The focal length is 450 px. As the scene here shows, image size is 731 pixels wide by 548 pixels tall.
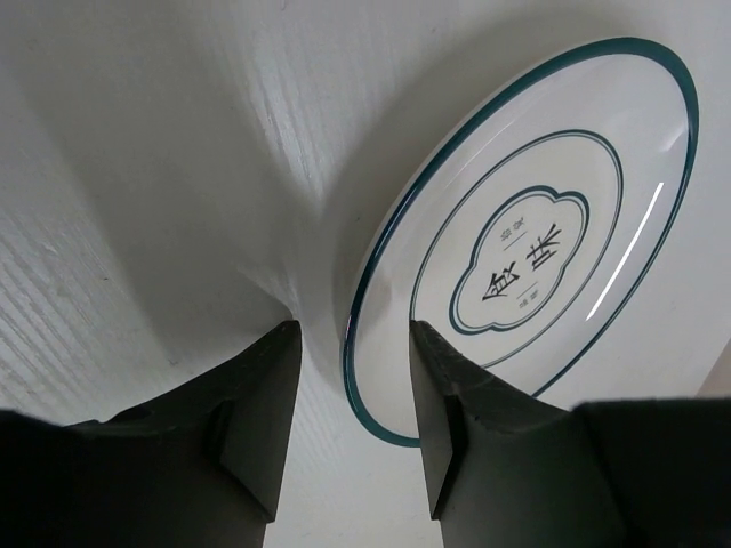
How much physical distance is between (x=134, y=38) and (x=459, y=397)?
0.303ft

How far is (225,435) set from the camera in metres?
0.075

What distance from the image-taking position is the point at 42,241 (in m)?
0.096

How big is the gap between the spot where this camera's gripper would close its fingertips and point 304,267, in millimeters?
29

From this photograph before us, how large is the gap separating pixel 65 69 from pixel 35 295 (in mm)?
51

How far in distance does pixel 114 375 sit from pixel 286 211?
0.066 metres

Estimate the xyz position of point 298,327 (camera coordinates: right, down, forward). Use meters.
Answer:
(-0.023, 0.015, 0.145)

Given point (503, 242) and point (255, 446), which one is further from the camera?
point (503, 242)

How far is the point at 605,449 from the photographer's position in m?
0.032

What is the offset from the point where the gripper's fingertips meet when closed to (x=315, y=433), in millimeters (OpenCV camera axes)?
(-16, 47, 35)

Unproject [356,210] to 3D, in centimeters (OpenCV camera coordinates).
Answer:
(-0.4, -2.1, 13.3)

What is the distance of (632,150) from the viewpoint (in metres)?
0.187

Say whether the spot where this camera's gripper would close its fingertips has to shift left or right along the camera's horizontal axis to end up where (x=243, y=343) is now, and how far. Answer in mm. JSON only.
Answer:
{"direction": "left", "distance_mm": 33}

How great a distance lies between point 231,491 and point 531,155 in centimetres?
14.0

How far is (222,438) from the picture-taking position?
74 millimetres

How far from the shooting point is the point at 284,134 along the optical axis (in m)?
0.110

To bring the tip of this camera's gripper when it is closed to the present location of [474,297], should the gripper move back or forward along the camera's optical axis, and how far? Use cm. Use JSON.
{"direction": "forward", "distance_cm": 3.7}

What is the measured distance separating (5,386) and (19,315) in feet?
0.070

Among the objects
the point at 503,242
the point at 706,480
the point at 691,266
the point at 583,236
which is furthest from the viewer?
the point at 691,266

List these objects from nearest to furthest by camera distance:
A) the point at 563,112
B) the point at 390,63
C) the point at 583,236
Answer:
the point at 390,63, the point at 563,112, the point at 583,236

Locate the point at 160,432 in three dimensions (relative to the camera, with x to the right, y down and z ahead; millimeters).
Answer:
(-27, 20, 58)

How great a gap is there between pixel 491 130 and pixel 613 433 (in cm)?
12.5

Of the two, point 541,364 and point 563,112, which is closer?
point 563,112

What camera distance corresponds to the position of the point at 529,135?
5.94 inches

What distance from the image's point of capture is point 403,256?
152mm

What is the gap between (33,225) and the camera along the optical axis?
3.70 inches

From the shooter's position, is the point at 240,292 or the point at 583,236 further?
the point at 583,236
